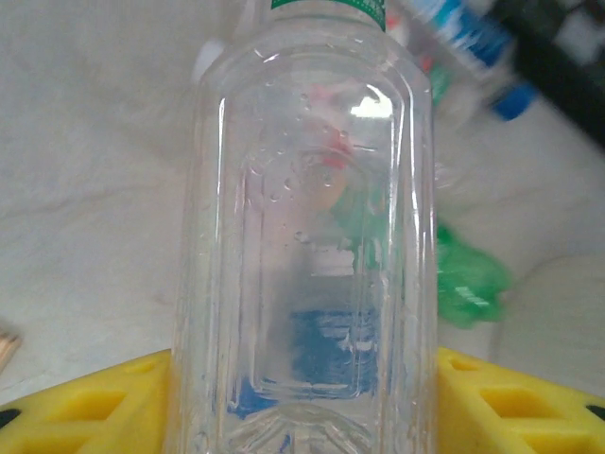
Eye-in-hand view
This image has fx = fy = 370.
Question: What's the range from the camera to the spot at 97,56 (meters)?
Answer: Approx. 0.263 m

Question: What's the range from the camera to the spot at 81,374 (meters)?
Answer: Approx. 0.236 m

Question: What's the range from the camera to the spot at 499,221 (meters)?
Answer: Approx. 0.343 m

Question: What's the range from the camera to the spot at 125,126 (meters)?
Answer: Approx. 0.262 m

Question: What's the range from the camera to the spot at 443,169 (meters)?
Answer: Approx. 0.332 m

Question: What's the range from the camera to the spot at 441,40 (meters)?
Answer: Approx. 0.289 m

